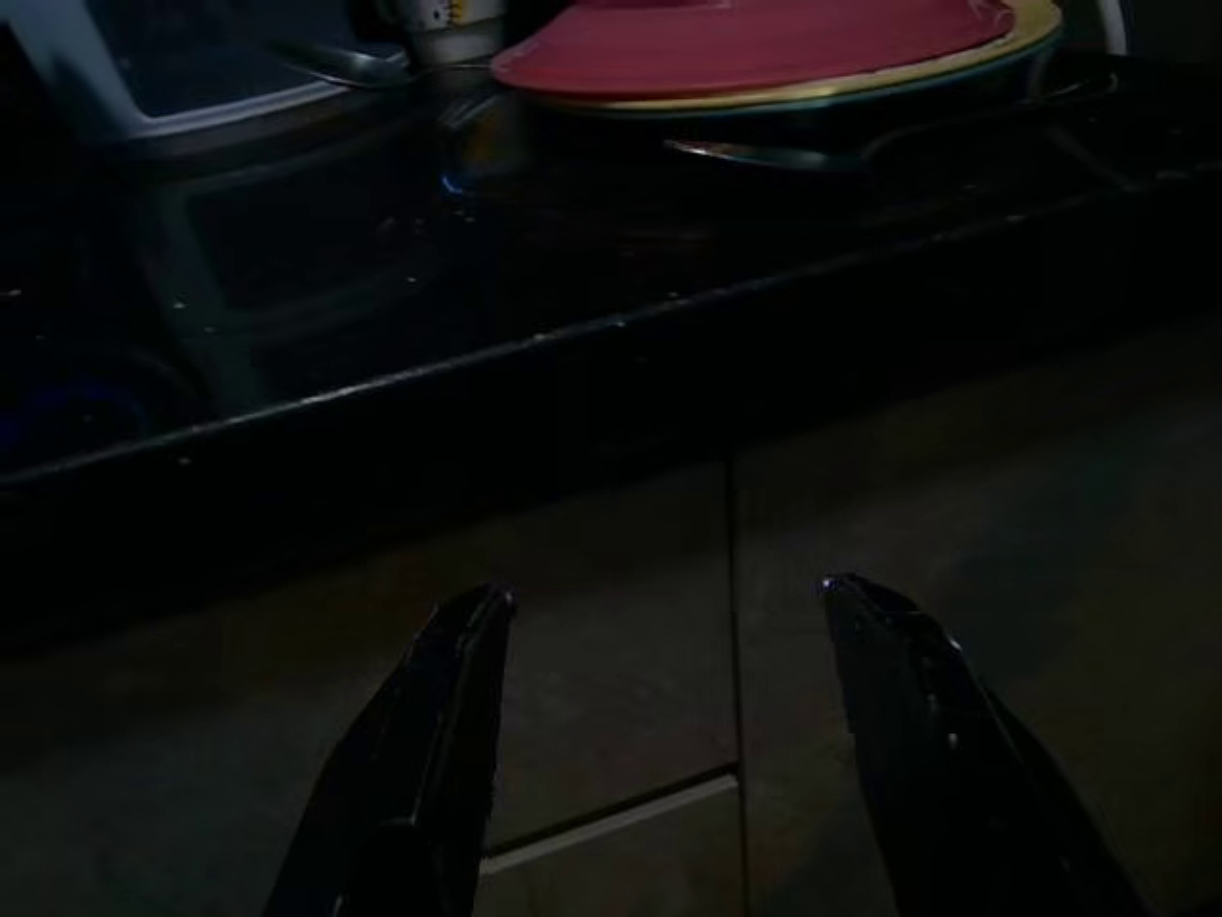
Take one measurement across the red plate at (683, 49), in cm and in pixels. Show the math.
True span ≈ 18.8 cm
Edges: (506, 49), (959, 49)
Span in the image = 959 - 506 = 453 px
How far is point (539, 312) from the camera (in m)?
0.19
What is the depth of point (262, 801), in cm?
26.8
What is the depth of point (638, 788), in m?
0.33
